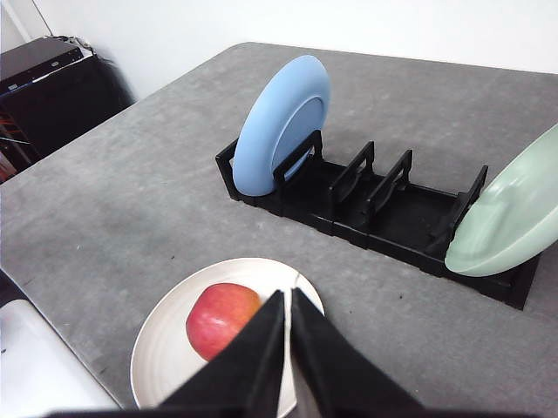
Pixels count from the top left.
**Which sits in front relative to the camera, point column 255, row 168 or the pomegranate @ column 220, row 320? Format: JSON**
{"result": "pomegranate @ column 220, row 320"}

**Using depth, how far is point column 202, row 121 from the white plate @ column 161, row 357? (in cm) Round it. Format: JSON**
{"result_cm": 51}

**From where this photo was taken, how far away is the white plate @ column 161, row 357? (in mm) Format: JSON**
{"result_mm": 413}

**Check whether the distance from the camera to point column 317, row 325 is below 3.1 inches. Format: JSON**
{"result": false}

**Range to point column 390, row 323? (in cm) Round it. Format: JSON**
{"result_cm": 40}

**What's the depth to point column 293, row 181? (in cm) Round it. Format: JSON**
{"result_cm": 56}

